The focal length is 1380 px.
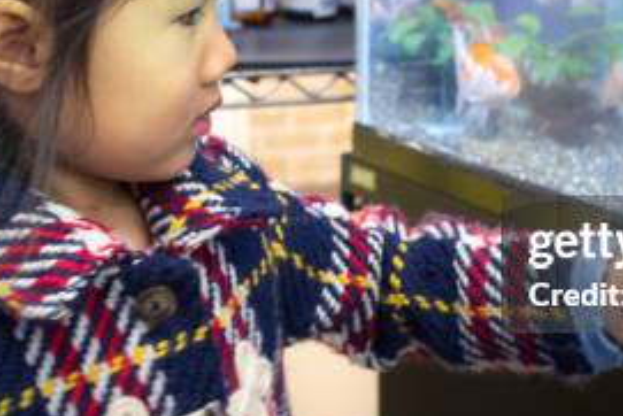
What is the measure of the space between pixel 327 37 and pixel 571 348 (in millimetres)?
1075

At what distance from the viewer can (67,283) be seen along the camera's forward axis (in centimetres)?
86

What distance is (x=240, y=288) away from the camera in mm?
959

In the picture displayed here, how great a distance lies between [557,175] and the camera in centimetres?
136

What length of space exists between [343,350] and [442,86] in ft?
2.06

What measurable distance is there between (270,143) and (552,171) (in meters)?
2.13

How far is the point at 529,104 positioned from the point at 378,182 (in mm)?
217

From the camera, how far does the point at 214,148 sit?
1034mm

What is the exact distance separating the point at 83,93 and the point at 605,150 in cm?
68

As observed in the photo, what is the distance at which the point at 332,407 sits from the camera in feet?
8.91

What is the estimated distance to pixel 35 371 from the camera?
0.87 metres

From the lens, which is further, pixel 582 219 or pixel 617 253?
pixel 582 219

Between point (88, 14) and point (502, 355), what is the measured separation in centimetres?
39

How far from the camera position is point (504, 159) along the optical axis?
1.45 meters

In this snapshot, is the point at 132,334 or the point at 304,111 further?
the point at 304,111

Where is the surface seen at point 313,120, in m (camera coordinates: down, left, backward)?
(-0.22, -0.01, -3.54)

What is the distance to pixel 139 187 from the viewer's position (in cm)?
97

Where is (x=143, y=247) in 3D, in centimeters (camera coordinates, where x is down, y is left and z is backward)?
(3, 12, -98)

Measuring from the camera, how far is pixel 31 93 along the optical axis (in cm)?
90

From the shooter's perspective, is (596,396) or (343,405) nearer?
(596,396)

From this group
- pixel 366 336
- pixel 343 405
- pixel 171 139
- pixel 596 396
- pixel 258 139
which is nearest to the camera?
pixel 171 139

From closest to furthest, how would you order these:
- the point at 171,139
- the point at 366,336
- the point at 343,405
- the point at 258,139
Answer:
the point at 171,139, the point at 366,336, the point at 343,405, the point at 258,139

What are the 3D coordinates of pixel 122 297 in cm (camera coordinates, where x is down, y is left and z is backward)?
(6, 12, -90)
